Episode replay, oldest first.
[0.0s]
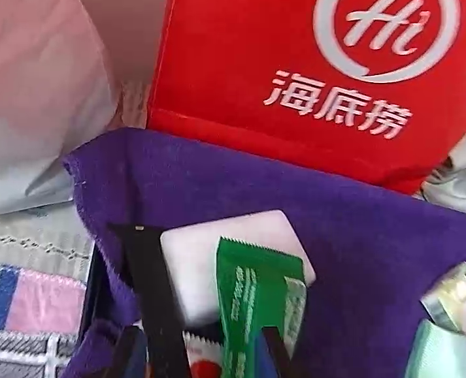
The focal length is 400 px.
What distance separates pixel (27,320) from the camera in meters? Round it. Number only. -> 0.19
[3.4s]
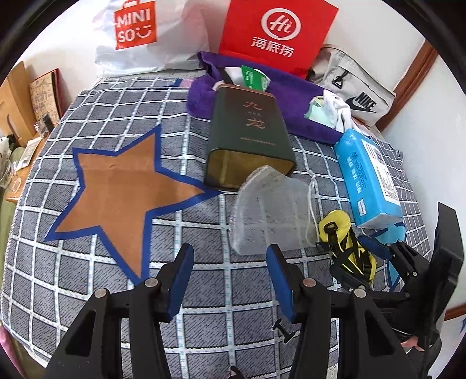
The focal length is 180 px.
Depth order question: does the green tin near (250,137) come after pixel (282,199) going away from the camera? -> No
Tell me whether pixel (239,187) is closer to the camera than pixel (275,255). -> No
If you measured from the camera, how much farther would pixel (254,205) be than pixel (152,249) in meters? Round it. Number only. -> 0.04
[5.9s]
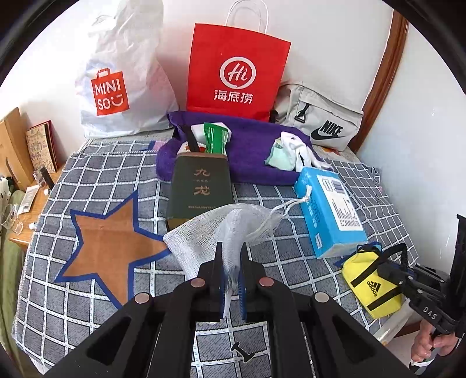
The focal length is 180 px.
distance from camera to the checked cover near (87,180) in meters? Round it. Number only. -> 0.26
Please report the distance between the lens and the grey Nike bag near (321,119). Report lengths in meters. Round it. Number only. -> 0.44
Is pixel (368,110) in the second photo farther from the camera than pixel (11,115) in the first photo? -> Yes
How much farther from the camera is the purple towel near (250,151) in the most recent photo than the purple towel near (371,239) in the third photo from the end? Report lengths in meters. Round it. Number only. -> 0.10
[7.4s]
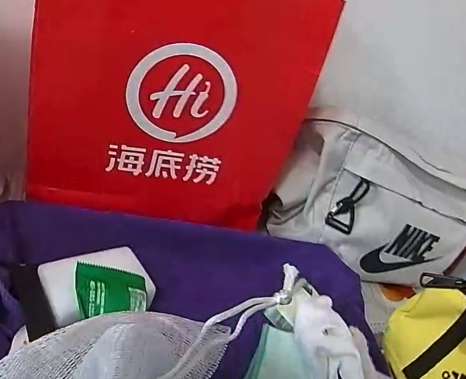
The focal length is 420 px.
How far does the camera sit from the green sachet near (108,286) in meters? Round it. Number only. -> 0.28
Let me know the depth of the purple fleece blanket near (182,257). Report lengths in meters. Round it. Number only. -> 0.37
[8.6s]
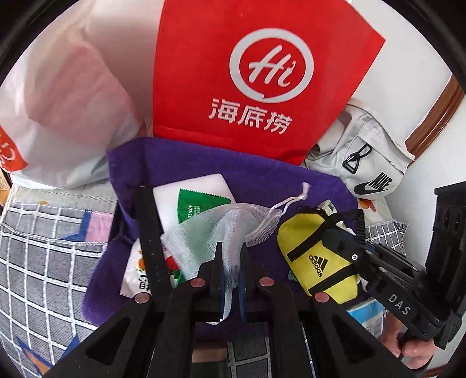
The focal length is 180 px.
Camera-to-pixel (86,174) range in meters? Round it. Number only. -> 0.15
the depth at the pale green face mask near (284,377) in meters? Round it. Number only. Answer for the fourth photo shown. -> 0.30
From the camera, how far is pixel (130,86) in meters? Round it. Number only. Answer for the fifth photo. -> 0.18
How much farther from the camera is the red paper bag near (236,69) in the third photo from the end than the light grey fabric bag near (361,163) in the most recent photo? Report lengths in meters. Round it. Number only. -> 0.08
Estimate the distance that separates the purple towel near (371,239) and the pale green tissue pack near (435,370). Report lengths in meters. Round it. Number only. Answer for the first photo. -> 0.11
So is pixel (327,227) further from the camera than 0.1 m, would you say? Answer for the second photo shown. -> Yes
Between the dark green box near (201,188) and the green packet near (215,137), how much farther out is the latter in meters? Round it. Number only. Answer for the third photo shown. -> 0.13
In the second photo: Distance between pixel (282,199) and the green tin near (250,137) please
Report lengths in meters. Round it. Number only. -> 0.09
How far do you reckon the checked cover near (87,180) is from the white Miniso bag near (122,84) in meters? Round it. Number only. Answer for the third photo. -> 0.19
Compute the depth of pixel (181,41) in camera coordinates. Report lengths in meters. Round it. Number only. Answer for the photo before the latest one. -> 0.29
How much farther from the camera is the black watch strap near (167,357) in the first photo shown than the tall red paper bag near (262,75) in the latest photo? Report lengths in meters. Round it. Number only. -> 0.03
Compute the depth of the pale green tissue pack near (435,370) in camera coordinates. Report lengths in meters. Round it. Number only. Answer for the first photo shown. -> 0.23
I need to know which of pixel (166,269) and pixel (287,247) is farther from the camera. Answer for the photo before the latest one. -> pixel (287,247)
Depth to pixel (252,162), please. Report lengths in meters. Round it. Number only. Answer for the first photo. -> 0.26
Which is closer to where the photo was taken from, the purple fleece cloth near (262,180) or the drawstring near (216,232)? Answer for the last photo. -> drawstring
